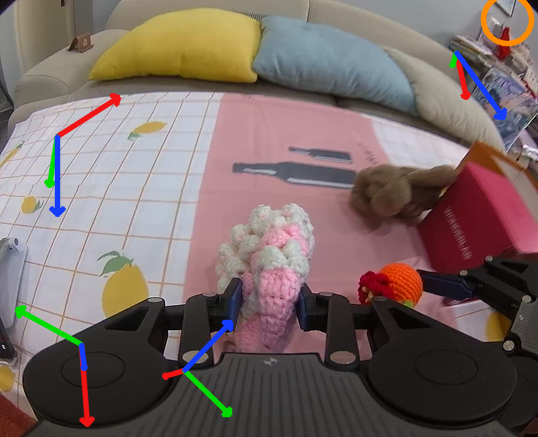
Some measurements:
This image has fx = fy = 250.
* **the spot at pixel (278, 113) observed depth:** 42.3 cm
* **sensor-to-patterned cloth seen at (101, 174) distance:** 27.9 cm
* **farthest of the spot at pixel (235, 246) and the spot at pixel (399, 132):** the spot at pixel (399, 132)
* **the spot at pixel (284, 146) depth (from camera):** 36.3 cm
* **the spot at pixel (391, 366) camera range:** 5.3 cm
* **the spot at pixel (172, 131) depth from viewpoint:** 35.2 cm
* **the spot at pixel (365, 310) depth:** 9.1 cm
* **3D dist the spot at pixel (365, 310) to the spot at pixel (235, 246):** 8.8 cm
